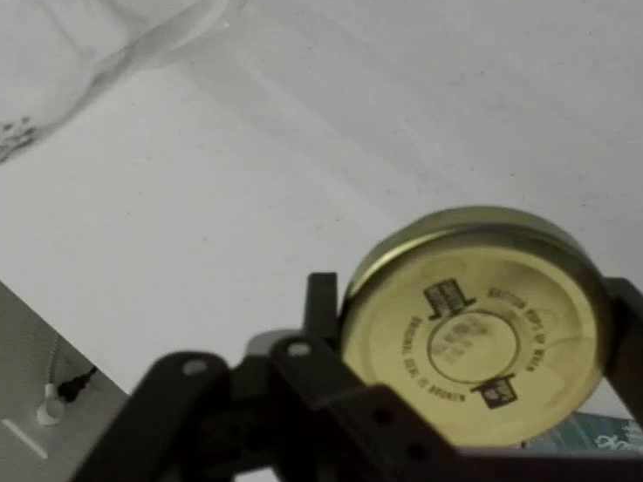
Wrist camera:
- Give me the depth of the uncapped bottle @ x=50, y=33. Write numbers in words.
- thirty centimetres
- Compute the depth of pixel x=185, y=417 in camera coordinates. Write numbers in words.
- ten centimetres
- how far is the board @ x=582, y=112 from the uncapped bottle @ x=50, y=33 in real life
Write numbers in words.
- twenty-four centimetres
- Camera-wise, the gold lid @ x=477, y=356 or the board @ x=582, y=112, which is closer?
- the gold lid
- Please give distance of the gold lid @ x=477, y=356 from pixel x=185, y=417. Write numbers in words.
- seven centimetres
